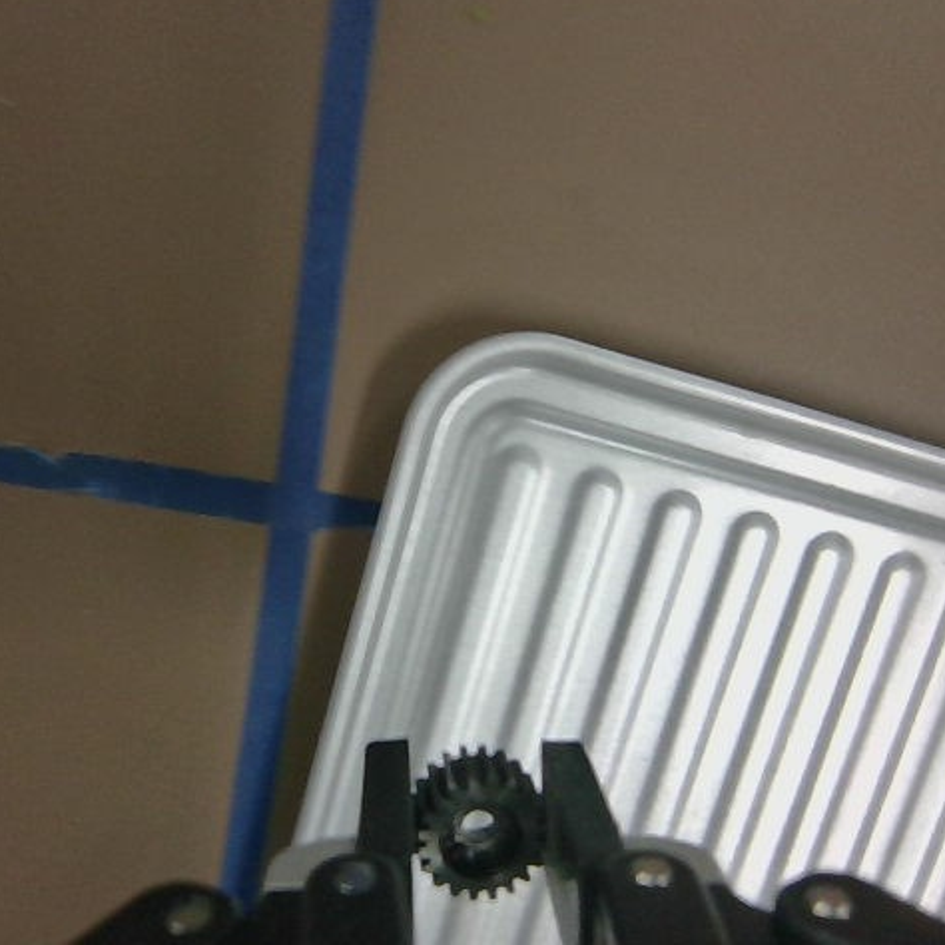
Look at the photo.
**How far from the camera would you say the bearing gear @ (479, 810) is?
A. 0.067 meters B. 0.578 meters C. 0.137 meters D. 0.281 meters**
C.

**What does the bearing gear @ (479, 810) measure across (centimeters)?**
1.7 centimeters.

